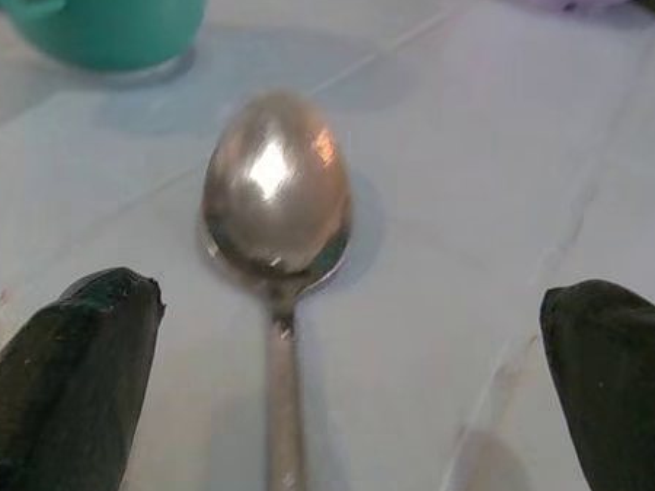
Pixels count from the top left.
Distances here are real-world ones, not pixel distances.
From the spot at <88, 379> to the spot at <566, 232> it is 0.16 m.
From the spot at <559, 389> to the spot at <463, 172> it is 0.12 m.
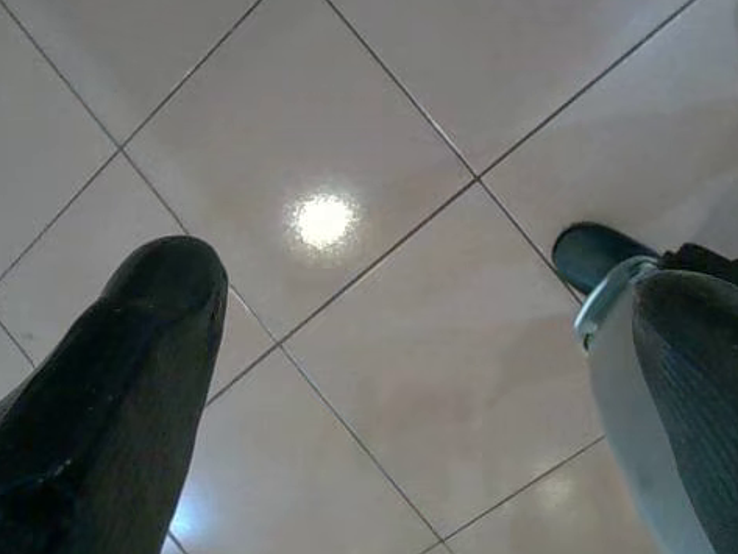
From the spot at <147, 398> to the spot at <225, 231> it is 0.67 m.
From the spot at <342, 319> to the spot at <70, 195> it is 0.37 m.
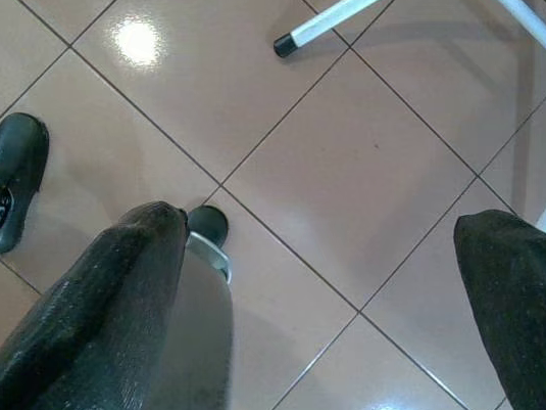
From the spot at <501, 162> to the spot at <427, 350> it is 0.33 m.
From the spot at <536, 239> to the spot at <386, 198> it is 0.58 m.
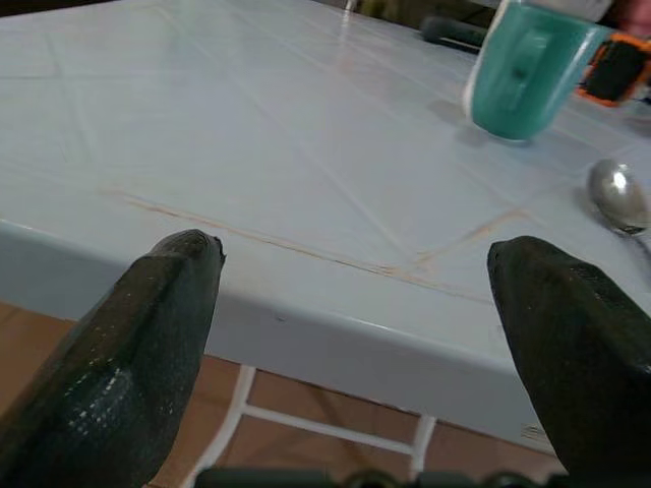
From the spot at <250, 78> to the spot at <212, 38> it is 0.12 m.
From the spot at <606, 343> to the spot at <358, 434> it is 0.92 m.
